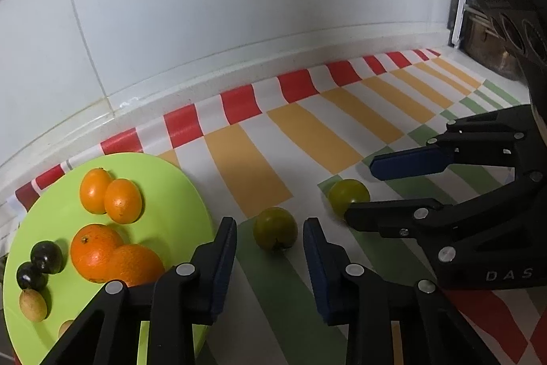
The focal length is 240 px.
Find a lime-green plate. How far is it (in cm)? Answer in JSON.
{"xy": [173, 225], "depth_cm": 15.0}
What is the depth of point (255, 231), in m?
0.14
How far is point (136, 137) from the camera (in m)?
0.22
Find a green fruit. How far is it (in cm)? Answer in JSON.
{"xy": [275, 230], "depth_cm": 13.4}
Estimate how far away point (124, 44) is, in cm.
17.8
